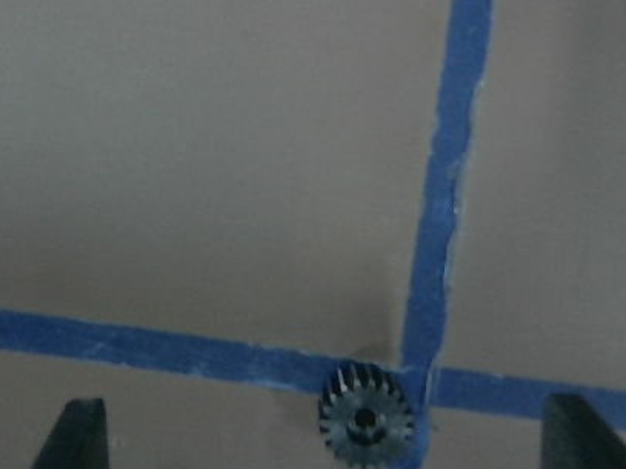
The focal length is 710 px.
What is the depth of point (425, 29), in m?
0.167
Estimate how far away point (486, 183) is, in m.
0.170
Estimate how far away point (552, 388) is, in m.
0.173
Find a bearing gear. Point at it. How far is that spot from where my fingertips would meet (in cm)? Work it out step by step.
Where the fingertips would meet: pixel (319, 410), depth ≈ 16.0 cm
Bearing gear: pixel (363, 412), depth ≈ 16.9 cm
Forward = object depth − fingertip depth = 16.9 − 16.0 = 0.9 cm
Right of the fingertips ≈ 1.1 cm
Down from the fingertips ≈ 0.3 cm
Total distance = √(forward² + right² + down²) = √(0.9² + 1.1² + 0.3²) = 1.5 cm
